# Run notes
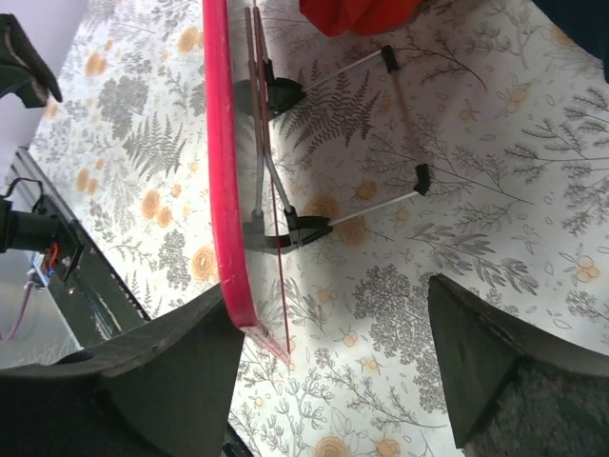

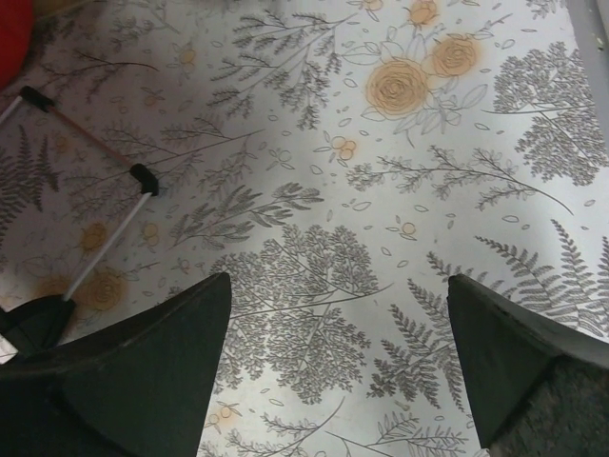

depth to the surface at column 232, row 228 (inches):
10.8
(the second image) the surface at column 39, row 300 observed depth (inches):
10.6
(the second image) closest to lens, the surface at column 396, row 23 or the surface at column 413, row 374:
surface at column 413, row 374
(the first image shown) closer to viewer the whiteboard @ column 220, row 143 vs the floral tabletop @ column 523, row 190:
whiteboard
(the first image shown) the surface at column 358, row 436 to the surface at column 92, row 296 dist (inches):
18.2
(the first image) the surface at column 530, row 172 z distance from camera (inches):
11.5
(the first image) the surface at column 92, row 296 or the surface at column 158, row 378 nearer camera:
surface at column 158, row 378
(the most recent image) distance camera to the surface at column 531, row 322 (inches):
3.6
